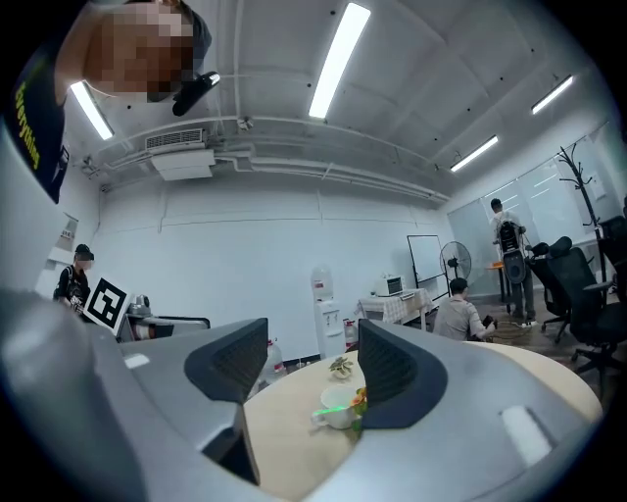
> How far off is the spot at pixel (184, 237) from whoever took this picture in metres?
1.76 metres
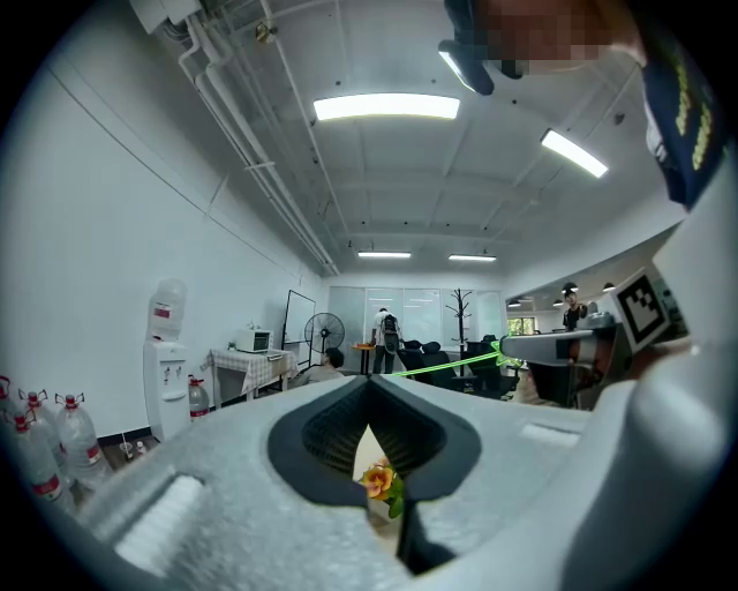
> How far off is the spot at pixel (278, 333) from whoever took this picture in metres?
2.83 metres
